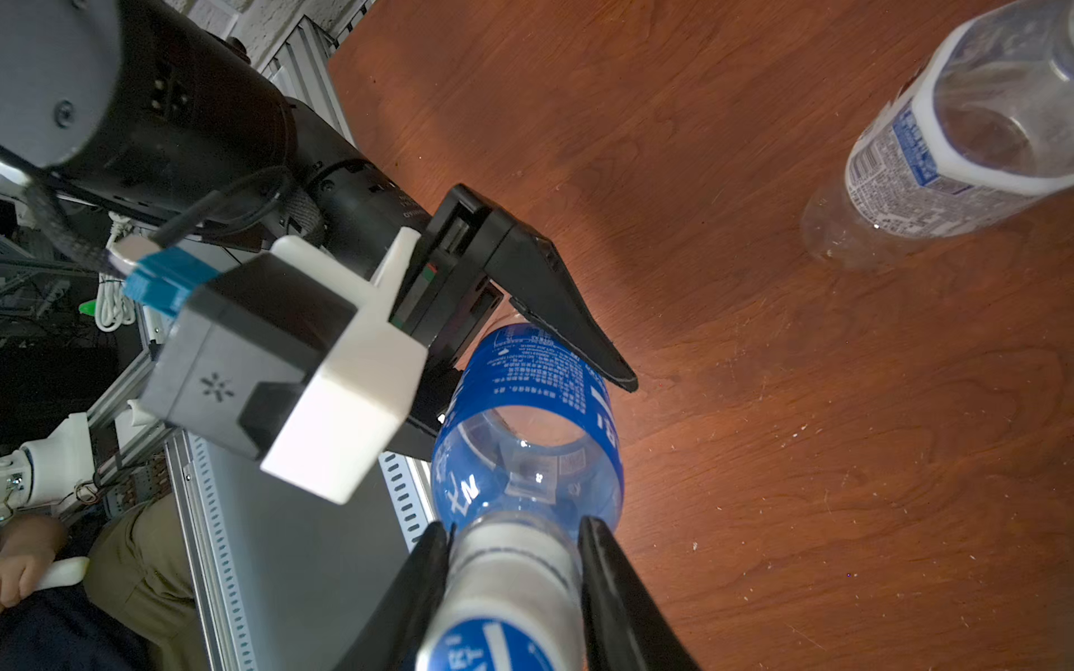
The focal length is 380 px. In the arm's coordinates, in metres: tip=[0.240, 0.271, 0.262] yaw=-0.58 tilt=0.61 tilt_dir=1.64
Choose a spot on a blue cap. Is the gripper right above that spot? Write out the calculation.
Blue cap: at (479, 644)
Where the gripper would land: (520, 544)
Offset right in the image ~ 0.007 m, after correcting for the viewing angle (in raw pixels, the point is left of the landing spot)
Offset up in the image ~ 0.002 m
Image right, in the arm's axes = (cos(yaw), sin(yaw)) = (cos(-0.58), sin(-0.58)) = (0.836, -0.548)
Image up, in the arm's axes = (-sin(yaw), cos(yaw)) = (0.548, 0.836)
Move = offset right * image right + offset up * image up = 0.007 * (0.836, -0.548) + 0.002 * (0.548, 0.836) = (0.007, -0.002) m
Goal = tip + move = (0.240, 0.271) + (0.007, -0.002) = (0.247, 0.269) m
Distance to move = sqrt(0.007**2 + (-0.002)**2) = 0.007 m
Lined up (within 0.02 m)? 0.007 < 0.02, so yes
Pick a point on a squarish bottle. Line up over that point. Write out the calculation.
Squarish bottle: at (516, 604)
Where the gripper would land: (520, 544)
Offset right in the image ~ 0.010 m
Offset up in the image ~ 0.004 m
Image right, in the arm's axes = (cos(yaw), sin(yaw)) = (cos(-0.58), sin(-0.58)) = (0.836, -0.548)
Image up, in the arm's axes = (-sin(yaw), cos(yaw)) = (0.548, 0.836)
Move = offset right * image right + offset up * image up = 0.010 * (0.836, -0.548) + 0.004 * (0.548, 0.836) = (0.011, -0.002) m
Goal = tip + move = (0.240, 0.271) + (0.011, -0.002) = (0.251, 0.269) m
Distance to move = sqrt(0.011**2 + (-0.002)**2) = 0.011 m
Lined up already (within 0.02 m)? 0.011 < 0.02, so yes
